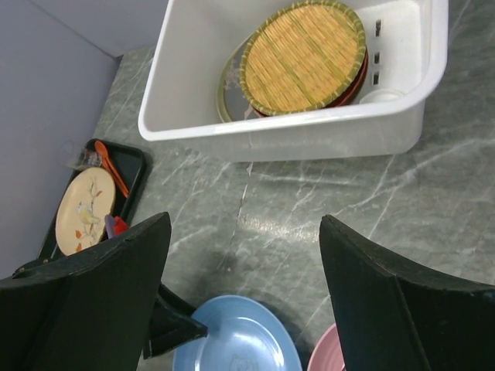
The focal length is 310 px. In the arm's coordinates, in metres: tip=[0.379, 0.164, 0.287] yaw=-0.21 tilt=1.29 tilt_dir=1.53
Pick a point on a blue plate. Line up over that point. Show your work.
Blue plate: pixel (246, 339)
Where the gripper would land: (364, 269)
Error right in the image ≈ -0.165 m
Error up in the image ≈ -0.086 m
Image right, in the arm's axes = (cos(yaw), sin(yaw)) = (cos(-0.21), sin(-0.21)) = (0.978, -0.208)
Image up, in the arm's axes = (-sin(yaw), cos(yaw)) = (0.208, 0.978)
Move = error right × image right + error up × image up = -0.165 × (0.978, -0.208) + (-0.086) × (0.208, 0.978) = (-0.179, -0.050) m
Goal = tip + move = (0.379, 0.164) + (-0.179, -0.050) = (0.200, 0.114) m
Distance to move = √((-0.179)² + (-0.050)²) = 0.186 m
Already lined up (within 0.02 m)? 0.186 ≥ 0.02, so no
